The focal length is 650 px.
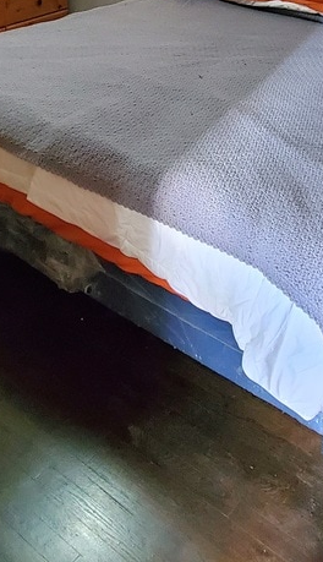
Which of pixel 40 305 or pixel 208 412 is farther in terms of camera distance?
pixel 40 305

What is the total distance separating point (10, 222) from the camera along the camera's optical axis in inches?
73.7

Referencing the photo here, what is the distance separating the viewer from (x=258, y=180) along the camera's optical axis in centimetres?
134

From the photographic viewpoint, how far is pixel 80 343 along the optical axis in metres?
1.88

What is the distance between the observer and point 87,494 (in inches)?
59.5

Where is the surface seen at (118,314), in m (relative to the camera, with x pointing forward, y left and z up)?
(1.91, 0.12, -0.09)

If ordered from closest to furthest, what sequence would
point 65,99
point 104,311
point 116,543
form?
point 116,543, point 65,99, point 104,311

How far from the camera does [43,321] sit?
6.42 feet

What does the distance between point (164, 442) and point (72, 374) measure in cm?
33

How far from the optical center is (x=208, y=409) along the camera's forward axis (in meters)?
1.70

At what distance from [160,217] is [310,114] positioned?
548 millimetres

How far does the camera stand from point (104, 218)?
4.90 feet

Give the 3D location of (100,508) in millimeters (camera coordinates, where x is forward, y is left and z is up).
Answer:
(1484, 129, -474)

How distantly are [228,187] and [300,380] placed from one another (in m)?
0.40

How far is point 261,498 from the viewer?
150cm

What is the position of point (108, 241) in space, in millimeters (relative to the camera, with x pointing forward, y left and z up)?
(1526, 125, 98)

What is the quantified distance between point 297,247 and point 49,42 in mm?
1342

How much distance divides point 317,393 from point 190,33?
150cm

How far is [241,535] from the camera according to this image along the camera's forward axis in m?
1.43

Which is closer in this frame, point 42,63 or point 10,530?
point 10,530

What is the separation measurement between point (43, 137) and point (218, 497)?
2.98 ft

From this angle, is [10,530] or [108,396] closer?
[10,530]

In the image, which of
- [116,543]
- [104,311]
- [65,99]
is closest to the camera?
[116,543]
